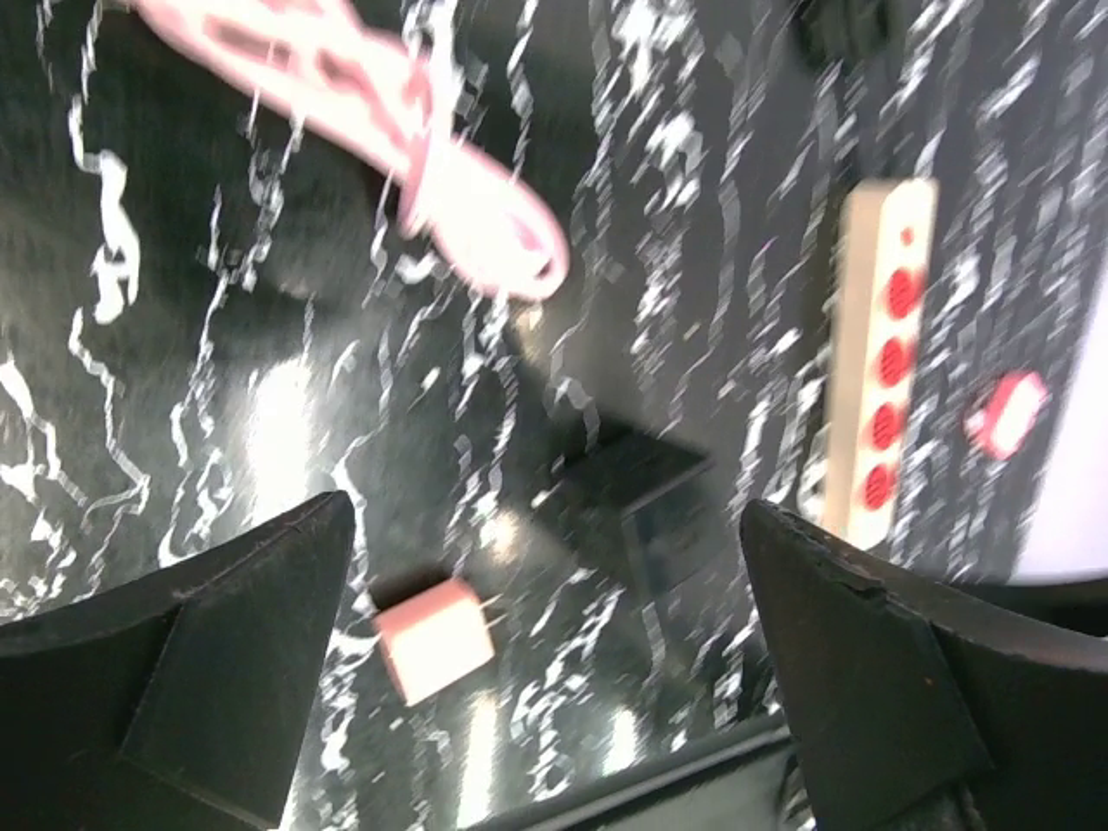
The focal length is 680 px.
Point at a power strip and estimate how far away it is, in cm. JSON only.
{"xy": [887, 215], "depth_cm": 40.0}
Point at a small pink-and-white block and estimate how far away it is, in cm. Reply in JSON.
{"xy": [437, 639], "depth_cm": 30.3}
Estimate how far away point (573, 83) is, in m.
0.300
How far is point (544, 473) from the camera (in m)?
0.345
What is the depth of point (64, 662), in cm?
6.2
